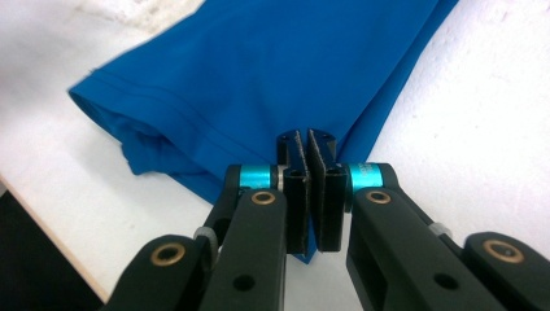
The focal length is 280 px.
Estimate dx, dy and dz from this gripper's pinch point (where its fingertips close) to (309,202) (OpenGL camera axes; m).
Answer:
(0.002, -0.008, 0.025)

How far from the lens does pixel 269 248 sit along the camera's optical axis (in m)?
0.056

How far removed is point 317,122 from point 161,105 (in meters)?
0.078

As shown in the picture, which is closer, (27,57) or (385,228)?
(385,228)

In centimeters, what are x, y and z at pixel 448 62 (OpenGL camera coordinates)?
(8.9, 4.8, -14.4)

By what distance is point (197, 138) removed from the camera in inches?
5.64

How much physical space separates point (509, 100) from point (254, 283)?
0.469 feet

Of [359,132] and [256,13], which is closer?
[359,132]

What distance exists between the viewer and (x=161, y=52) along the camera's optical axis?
17.0 cm

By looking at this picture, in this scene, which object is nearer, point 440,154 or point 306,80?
point 440,154

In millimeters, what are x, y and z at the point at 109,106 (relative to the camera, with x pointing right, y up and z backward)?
(-85, 25, -144)

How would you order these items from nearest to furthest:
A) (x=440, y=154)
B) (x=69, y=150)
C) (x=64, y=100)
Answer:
1. (x=440, y=154)
2. (x=69, y=150)
3. (x=64, y=100)

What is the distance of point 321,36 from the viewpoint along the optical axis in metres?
0.166

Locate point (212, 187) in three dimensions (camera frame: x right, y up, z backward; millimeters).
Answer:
(-29, -15, -131)

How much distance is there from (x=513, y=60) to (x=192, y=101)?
0.161 metres

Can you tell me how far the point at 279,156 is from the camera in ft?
0.337

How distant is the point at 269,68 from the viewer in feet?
0.538

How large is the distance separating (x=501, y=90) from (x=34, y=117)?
0.290 m

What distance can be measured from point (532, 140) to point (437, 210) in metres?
0.051

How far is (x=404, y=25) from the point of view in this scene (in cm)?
15.3

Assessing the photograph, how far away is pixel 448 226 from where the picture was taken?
0.108 m

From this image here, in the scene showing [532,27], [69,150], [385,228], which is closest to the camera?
[385,228]

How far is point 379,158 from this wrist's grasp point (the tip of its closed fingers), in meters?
0.041

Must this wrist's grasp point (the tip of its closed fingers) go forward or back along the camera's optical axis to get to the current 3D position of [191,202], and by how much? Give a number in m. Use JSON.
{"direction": "forward", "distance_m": 0.026}

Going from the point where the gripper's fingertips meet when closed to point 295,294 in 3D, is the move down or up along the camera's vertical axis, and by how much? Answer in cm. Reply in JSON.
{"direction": "down", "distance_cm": 4.8}

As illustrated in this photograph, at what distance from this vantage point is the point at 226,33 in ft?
0.588

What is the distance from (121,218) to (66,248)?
0.103 ft
